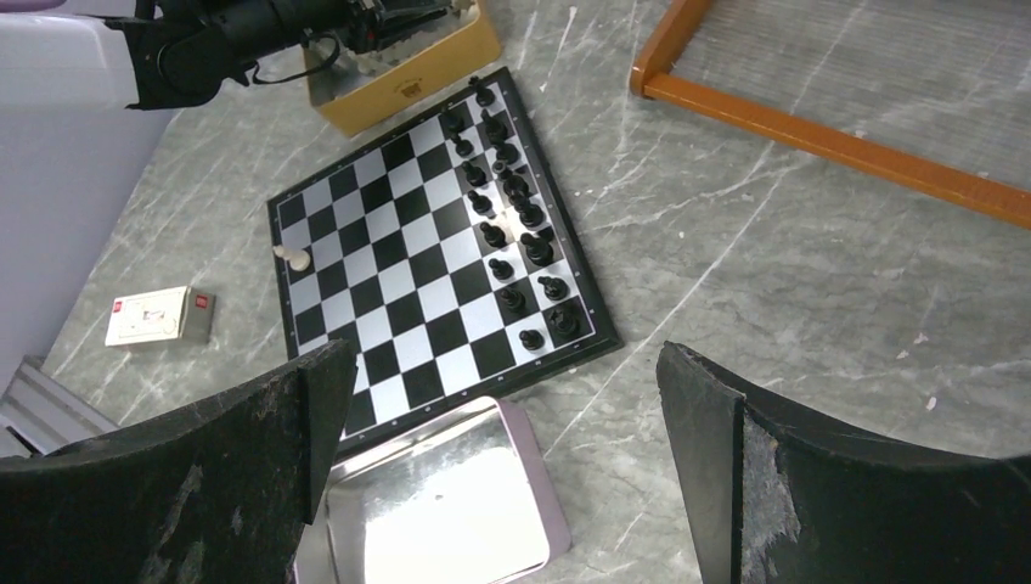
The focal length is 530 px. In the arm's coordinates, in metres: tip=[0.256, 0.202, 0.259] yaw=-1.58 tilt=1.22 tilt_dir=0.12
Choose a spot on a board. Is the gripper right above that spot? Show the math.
Board: pixel (395, 291)
Where the gripper would land: (638, 424)
Error right in the picture ≈ -0.197 m
Error up in the picture ≈ 0.115 m
Picture right, in the arm's axes = (cos(yaw), sin(yaw)) = (cos(-1.58), sin(-1.58)) = (-0.009, -1.000)
Picture up, in the arm's axes = (-sin(yaw), cos(yaw)) = (1.000, -0.009)
Move = error right × picture right + error up × picture up = -0.197 × (-0.009, -1.000) + 0.115 × (1.000, -0.009) = (0.117, 0.196) m
Goal = tip + move = (0.256, 0.202) + (0.117, 0.196) = (0.373, 0.398) m
Length of the move = √(0.117² + 0.196²) = 0.228 m
Lined up (within 0.02 m)? 0.228 ≥ 0.02, so no
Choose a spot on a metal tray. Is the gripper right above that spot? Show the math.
Metal tray: pixel (438, 510)
Where the gripper would land: (638, 424)
Error right in the picture ≈ -0.154 m
Error up in the picture ≈ -0.060 m
Picture right, in the arm's axes = (cos(yaw), sin(yaw)) = (cos(-1.58), sin(-1.58)) = (-0.009, -1.000)
Picture up, in the arm's axes = (-sin(yaw), cos(yaw)) = (1.000, -0.009)
Move = error right × picture right + error up × picture up = -0.154 × (-0.009, -1.000) + (-0.060) × (1.000, -0.009) = (-0.059, 0.155) m
Goal = tip + move = (0.256, 0.202) + (-0.059, 0.155) = (0.197, 0.357) m
Length of the move = √((-0.059)² + 0.155²) = 0.166 m
Lined up (within 0.02 m)? 0.166 ≥ 0.02, so no
